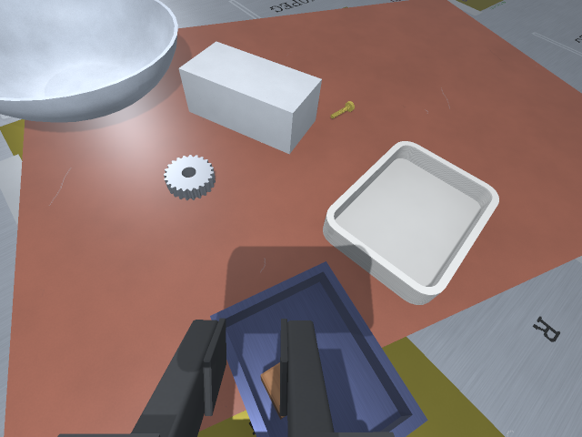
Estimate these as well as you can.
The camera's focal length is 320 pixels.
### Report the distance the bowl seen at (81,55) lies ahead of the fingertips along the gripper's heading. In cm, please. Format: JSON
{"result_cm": 24.3}

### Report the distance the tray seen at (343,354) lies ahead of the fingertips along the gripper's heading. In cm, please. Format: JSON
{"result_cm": 4.9}

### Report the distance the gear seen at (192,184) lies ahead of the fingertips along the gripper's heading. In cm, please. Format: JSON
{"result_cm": 12.2}

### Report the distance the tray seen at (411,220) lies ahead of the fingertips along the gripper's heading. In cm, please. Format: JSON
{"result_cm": 11.7}

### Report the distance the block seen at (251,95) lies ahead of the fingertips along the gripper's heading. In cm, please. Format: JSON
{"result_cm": 14.7}

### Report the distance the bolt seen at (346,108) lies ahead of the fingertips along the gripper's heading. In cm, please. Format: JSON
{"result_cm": 20.3}

